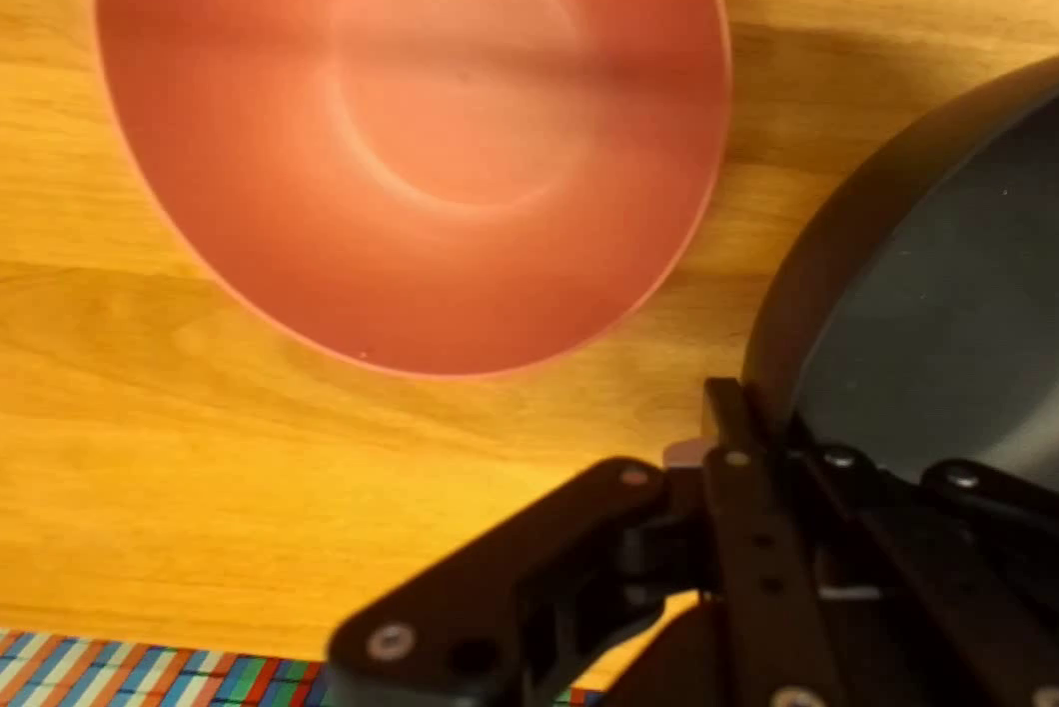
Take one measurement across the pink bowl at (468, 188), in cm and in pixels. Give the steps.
Physical size ≈ 17.2 cm
Opposite edges: (144, 182), (716, 182)
Apparent size = 716 - 144 = 572 px
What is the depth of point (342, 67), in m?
0.259
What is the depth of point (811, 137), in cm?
25.9
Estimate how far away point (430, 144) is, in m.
0.269
